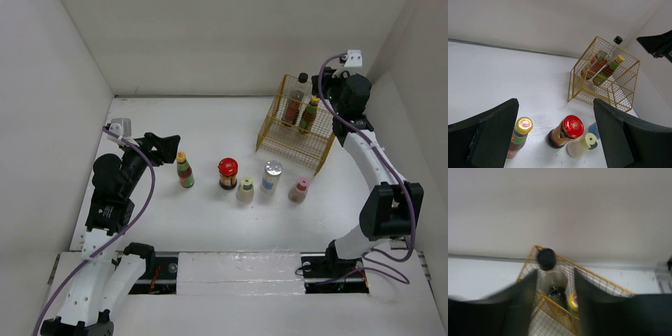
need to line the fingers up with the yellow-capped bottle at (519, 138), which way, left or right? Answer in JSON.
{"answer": "left"}
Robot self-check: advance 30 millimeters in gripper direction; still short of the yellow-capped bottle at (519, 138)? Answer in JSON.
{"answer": false}
